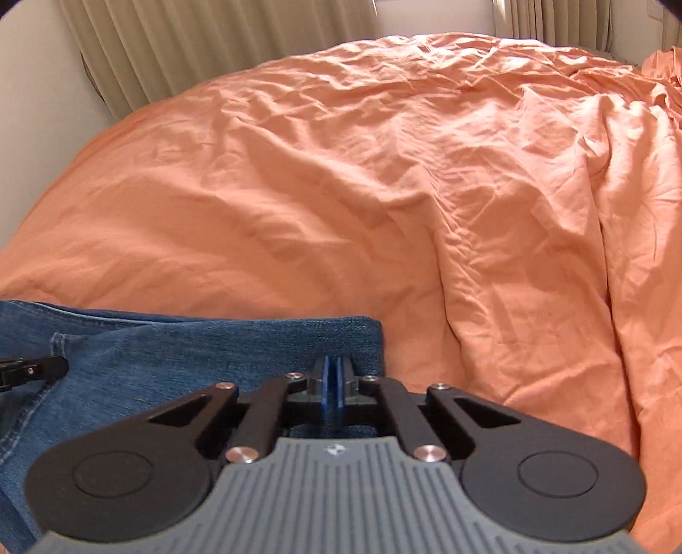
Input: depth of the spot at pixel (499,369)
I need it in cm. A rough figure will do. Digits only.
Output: 14
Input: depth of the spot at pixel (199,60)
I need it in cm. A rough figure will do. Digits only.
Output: 109
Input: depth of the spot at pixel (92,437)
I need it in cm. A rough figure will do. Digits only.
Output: 5
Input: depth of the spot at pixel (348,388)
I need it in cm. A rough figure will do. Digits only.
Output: 10
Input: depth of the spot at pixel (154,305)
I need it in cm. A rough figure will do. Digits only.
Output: 22
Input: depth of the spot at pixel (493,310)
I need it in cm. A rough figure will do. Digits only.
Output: 16
